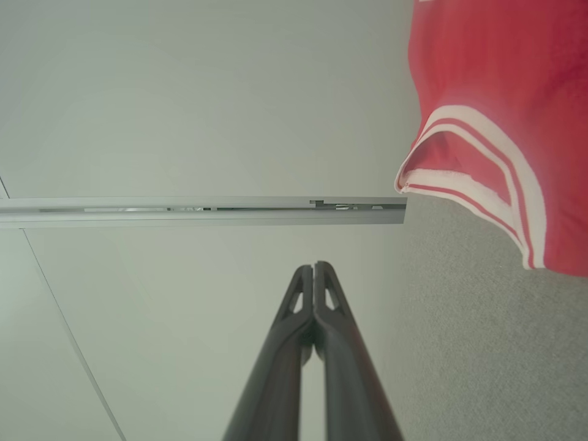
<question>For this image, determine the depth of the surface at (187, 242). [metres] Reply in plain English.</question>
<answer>The depth is 0.859 m.</answer>
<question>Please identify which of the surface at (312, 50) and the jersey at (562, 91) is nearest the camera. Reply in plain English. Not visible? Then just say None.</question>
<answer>The jersey at (562, 91) sits closer.</answer>
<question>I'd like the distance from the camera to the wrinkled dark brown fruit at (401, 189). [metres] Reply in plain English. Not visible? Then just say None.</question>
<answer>None</answer>
